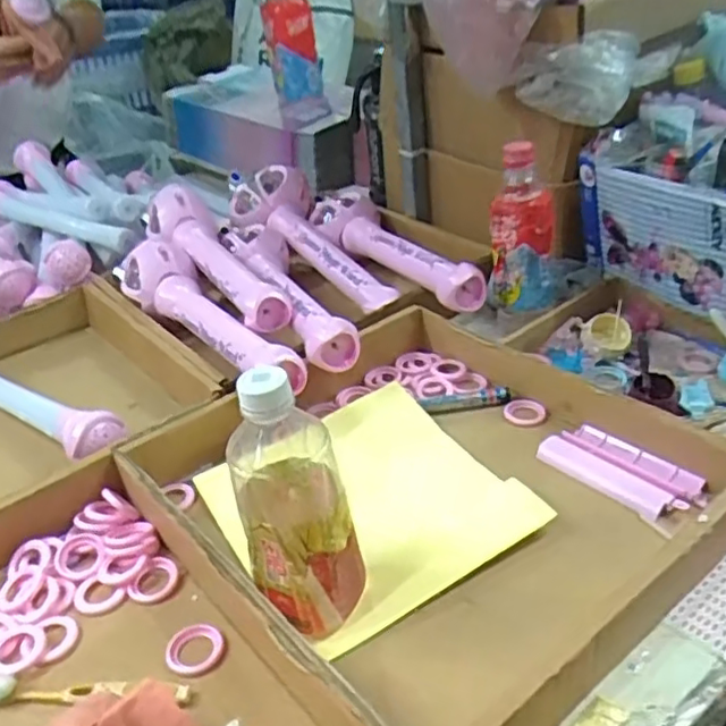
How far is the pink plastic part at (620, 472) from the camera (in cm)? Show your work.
Opposite edges: (551, 435), (702, 506)
Physical size ≈ 13.6 cm
Size in pixels = √((702 − 551)² + (506 − 435)²) = 167 px
Focal length ≈ 730 px
Depth = focal length × physical size / size in pixels = 730 × 13.6 / 167 = 59.4 cm
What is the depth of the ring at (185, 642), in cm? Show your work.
Opposite edges: (165, 651), (226, 651)
Physical size ≈ 4.0 cm
Size in pixels = 226 − 165 = 61 px
Depth = focal length × physical size / size in pixels = 730 × 4.0 / 61 = 47.9 cm
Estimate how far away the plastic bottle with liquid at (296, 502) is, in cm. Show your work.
Opposite edges: (256, 366), (325, 636)
Physical size ≈ 17.9 cm
Size in pixels = √((325 − 256)² + (636 − 366)²) = 279 px
Depth = focal length × physical size / size in pixels = 730 × 17.9 / 279 = 46.8 cm
